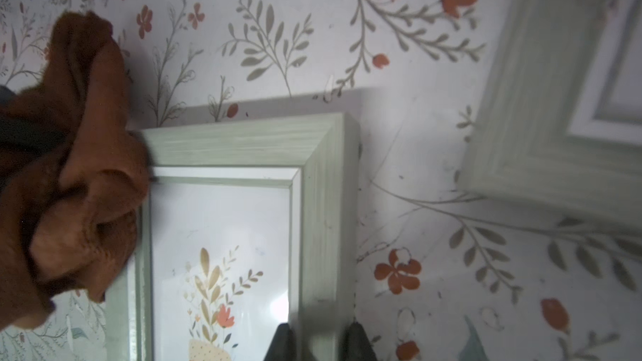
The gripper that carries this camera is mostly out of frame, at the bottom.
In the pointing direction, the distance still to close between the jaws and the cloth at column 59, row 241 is 23 millimeters.
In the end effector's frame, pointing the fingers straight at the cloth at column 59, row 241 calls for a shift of 115 millimeters left and 28 millimeters up.
